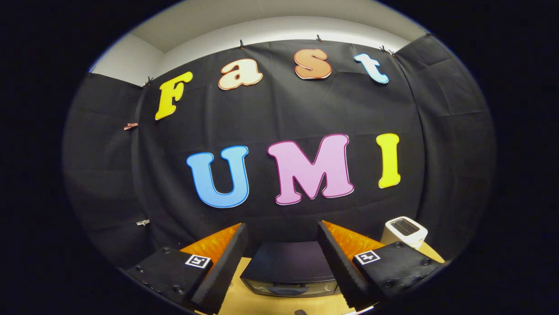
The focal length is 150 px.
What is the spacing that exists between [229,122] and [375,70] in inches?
35.29

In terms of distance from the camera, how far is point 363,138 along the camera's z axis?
590mm

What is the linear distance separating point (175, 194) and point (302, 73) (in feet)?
3.236

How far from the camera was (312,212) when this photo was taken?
60.5cm

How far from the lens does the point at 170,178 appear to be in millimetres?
643

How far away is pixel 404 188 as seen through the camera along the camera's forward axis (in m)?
0.569

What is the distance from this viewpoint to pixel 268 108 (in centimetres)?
61.3

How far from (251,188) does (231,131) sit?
0.299m

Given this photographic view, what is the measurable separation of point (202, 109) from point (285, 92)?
0.414 metres

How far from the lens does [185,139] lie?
63.3 cm

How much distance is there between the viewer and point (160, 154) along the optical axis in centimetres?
64.1

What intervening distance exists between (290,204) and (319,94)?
0.578 metres

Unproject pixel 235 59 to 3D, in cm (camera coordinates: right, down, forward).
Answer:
(-24.8, -61.9, 61.4)

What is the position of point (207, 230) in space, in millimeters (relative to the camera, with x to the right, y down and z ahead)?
(-390, 451, 636)

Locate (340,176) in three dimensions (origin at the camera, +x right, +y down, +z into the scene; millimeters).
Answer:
(260, 92, 595)

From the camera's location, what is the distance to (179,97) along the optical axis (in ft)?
2.042

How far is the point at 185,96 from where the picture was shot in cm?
62.7

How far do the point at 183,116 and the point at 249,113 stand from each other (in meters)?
0.377
